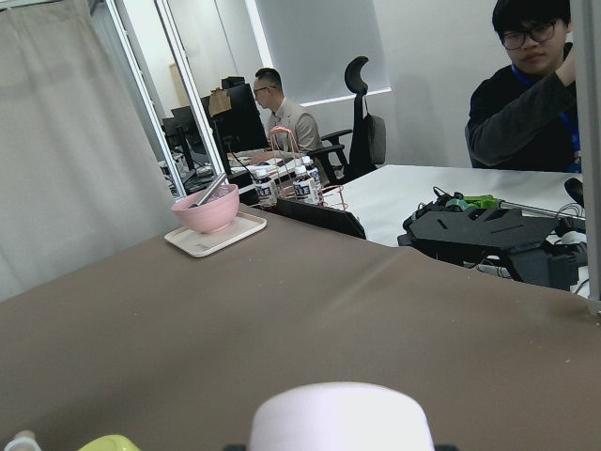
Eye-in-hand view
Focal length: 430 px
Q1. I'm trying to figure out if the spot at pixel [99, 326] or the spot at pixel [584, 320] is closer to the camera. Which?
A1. The spot at pixel [584, 320]

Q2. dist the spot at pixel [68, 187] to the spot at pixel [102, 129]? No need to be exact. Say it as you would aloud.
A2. Twenty-eight centimetres

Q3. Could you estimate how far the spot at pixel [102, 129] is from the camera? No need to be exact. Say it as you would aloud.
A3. One hundred eighty-one centimetres

